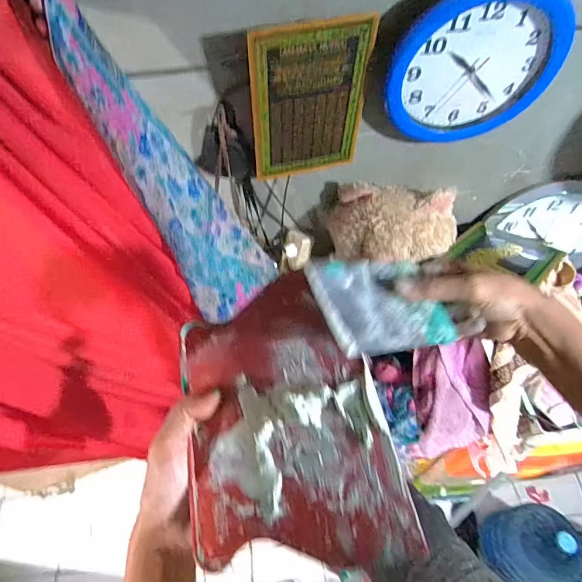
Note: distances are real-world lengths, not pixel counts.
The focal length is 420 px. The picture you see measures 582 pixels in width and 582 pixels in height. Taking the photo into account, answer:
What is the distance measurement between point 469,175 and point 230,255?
0.570 m

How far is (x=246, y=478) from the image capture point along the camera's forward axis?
0.293 m

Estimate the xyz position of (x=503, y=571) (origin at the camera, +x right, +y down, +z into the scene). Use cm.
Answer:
(87.5, 115.1, 178.3)

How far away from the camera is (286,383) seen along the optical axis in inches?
12.45

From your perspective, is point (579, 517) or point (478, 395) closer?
point (478, 395)

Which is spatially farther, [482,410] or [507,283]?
[482,410]

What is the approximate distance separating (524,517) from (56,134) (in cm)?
209.0

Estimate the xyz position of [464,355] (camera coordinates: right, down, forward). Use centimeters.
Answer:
(35.5, 13.0, 86.7)

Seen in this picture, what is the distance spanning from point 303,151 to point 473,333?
56.3cm

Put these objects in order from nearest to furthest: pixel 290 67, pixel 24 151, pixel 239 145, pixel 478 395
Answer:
1. pixel 24 151
2. pixel 290 67
3. pixel 239 145
4. pixel 478 395

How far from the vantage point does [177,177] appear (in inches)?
24.08

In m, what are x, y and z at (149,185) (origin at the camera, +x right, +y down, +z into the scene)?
(-0.195, -0.145, 0.579)

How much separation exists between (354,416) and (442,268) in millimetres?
144

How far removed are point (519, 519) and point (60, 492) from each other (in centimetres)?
206.1

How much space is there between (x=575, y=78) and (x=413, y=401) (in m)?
0.704

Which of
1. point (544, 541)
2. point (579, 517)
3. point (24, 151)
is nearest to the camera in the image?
point (24, 151)

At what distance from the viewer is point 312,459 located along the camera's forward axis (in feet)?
0.945

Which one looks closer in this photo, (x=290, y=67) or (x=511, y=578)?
(x=290, y=67)

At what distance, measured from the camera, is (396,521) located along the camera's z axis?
25.9cm

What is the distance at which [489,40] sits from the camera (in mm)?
635

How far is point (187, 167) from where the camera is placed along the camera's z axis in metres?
0.630

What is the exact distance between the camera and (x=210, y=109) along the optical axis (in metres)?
0.730

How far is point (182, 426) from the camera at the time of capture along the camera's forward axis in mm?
312
